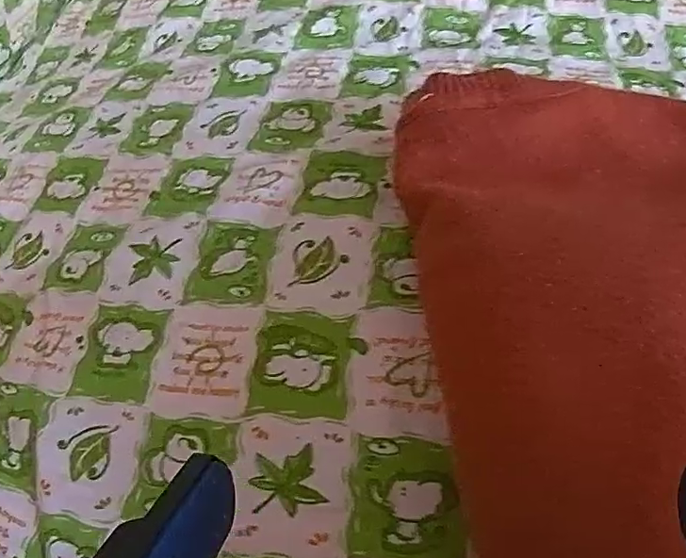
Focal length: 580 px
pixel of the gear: No gear in view
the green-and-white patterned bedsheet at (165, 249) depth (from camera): 10.6 inches
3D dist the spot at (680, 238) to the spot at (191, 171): 9.5 inches
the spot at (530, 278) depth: 7.3 inches
